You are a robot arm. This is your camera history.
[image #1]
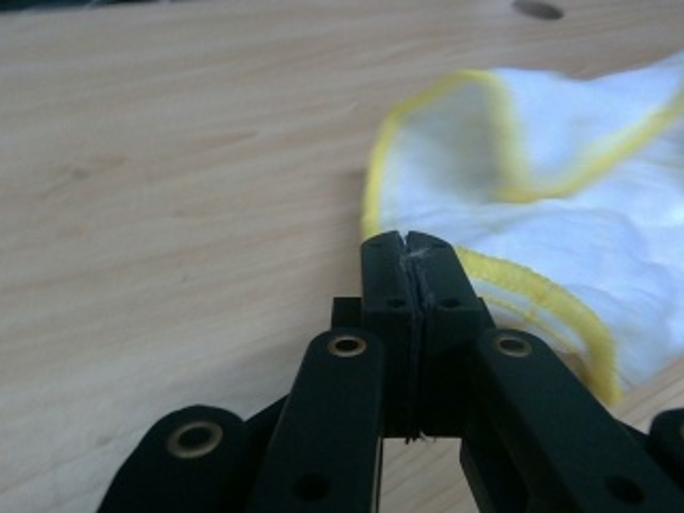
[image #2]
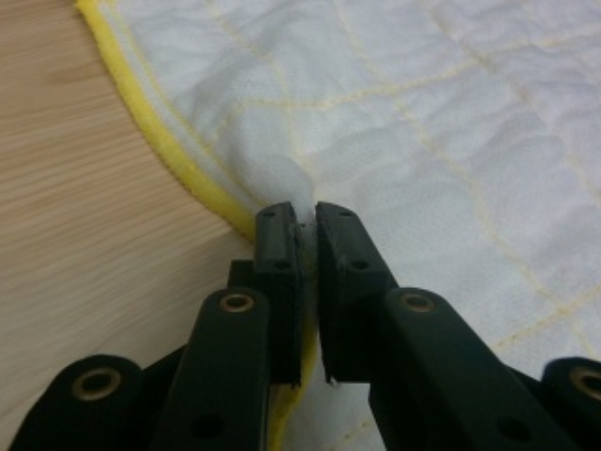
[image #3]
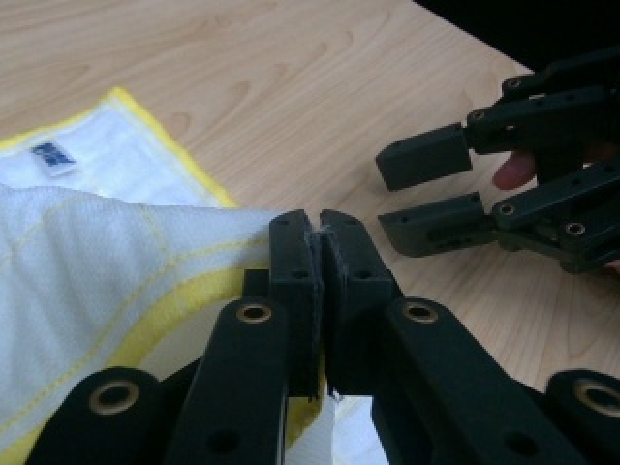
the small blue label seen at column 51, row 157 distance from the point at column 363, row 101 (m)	0.19
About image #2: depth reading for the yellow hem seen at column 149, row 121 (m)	0.12
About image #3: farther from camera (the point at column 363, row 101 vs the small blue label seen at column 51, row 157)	point at column 363, row 101
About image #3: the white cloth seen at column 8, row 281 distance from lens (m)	0.14
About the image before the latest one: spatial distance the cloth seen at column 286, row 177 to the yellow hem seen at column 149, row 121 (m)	0.05
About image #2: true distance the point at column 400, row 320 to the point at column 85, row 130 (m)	0.11
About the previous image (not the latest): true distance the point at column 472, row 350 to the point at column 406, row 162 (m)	0.09
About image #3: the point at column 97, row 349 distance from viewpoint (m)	0.13
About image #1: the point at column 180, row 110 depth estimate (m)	0.28
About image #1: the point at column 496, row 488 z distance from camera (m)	0.07
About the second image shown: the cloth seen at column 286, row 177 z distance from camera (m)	0.11
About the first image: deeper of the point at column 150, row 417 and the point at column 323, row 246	point at column 323, row 246
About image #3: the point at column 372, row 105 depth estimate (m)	0.28
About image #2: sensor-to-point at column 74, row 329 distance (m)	0.09
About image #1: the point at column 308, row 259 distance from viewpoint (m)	0.21
